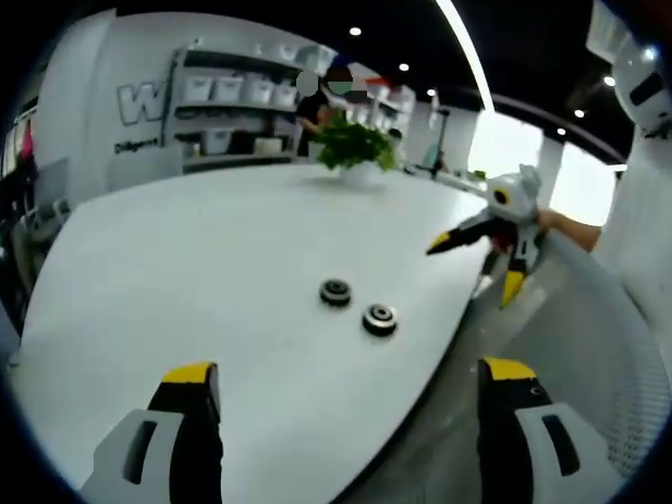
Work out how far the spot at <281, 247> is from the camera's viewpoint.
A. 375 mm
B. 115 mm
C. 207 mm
A

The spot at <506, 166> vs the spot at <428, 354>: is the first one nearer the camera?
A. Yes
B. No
B

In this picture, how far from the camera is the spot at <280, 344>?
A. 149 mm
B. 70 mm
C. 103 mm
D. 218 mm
D

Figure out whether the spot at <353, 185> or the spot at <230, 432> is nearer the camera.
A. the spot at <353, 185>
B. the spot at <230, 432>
B

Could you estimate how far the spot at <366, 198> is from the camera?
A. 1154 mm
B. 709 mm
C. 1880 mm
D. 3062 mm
B

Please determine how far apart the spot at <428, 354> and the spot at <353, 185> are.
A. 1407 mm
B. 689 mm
B

